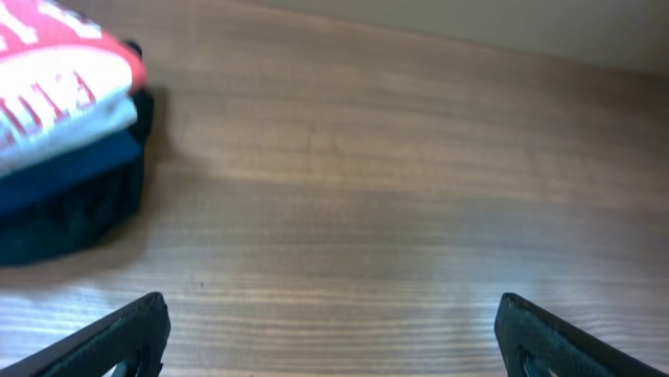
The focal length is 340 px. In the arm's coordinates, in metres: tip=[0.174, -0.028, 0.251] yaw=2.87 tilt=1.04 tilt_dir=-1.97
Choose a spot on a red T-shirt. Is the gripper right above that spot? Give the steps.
Red T-shirt: pixel (58, 57)
Where the gripper would land: (271, 374)
Error right in the image ≈ -0.190 m
Error up in the image ≈ 0.193 m
Image right, in the arm's axes = (cos(yaw), sin(yaw)) = (cos(2.87), sin(2.87)) = (-0.963, 0.268)
Image up, in the arm's axes = (-sin(yaw), cos(yaw)) = (-0.268, -0.963)
Move = error right × image right + error up × image up = -0.190 × (-0.963, 0.268) + 0.193 × (-0.268, -0.963) = (0.131, -0.237) m
Target = tip + move = (0.174, -0.028) + (0.131, -0.237) = (0.305, -0.265) m
Length of the move = √(0.131² + (-0.237)²) = 0.271 m
Lined up (within 0.02 m)? 0.271 ≥ 0.02, so no
